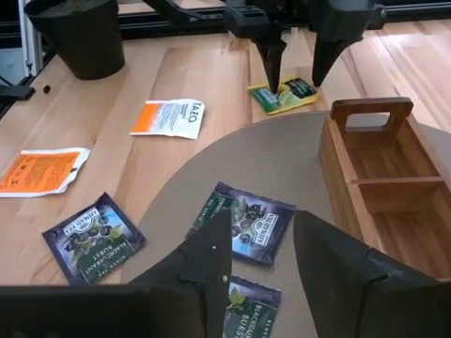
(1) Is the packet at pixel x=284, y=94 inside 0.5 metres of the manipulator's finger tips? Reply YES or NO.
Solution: YES
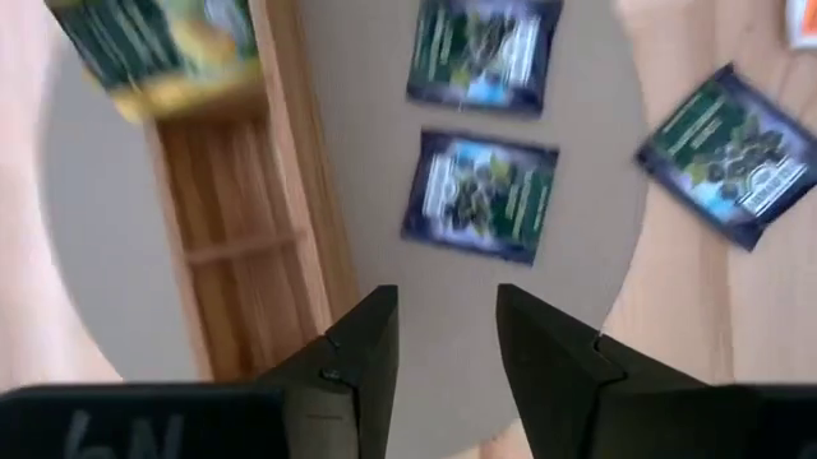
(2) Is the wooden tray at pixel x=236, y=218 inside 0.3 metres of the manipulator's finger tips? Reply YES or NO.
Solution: YES
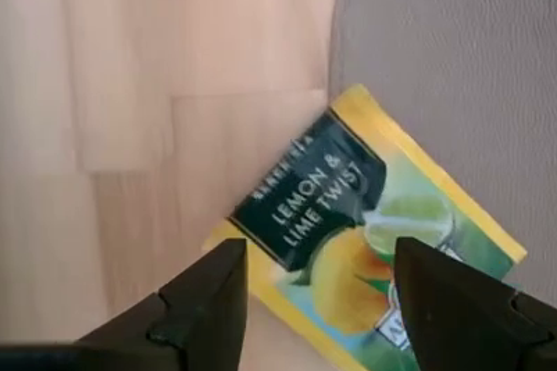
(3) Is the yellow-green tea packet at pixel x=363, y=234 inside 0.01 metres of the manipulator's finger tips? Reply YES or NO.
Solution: NO
